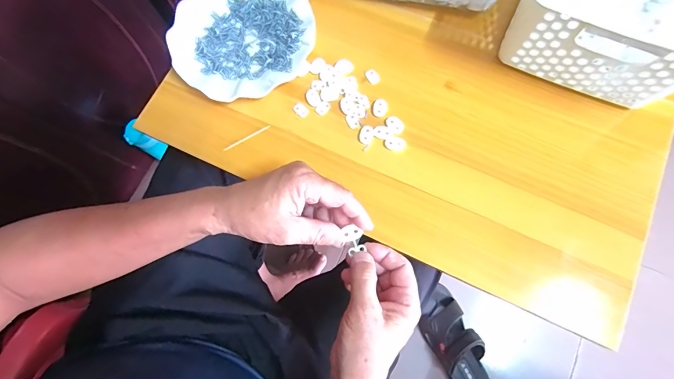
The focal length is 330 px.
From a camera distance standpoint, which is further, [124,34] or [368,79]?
[124,34]

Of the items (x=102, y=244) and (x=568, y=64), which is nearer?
(x=102, y=244)

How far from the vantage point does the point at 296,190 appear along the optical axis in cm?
29.0

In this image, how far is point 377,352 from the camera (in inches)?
11.24

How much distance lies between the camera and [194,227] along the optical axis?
29.8cm

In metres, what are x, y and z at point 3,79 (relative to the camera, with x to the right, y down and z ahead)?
(-0.592, -0.195, 0.587)

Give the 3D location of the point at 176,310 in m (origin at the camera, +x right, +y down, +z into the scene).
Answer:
(-0.189, 0.143, 0.390)

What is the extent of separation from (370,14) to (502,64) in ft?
0.610

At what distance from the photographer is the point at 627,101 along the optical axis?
1.236ft

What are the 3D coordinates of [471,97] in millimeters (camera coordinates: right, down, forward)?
(167, -115, 411)

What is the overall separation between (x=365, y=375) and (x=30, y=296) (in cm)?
30.7

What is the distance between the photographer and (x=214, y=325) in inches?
15.91

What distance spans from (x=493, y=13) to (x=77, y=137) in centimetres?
85.4

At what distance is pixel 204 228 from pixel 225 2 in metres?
0.329

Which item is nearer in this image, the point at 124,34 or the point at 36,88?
the point at 36,88

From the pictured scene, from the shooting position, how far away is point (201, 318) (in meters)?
0.398

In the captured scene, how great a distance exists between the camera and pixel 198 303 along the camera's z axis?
1.321ft

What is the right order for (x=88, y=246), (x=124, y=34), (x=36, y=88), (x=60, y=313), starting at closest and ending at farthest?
(x=88, y=246)
(x=60, y=313)
(x=36, y=88)
(x=124, y=34)

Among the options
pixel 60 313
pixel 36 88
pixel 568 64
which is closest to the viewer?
pixel 568 64

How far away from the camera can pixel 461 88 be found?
1.361 feet

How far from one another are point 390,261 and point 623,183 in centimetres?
28.1

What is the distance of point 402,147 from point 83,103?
2.293 ft

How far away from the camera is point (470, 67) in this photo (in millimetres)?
421
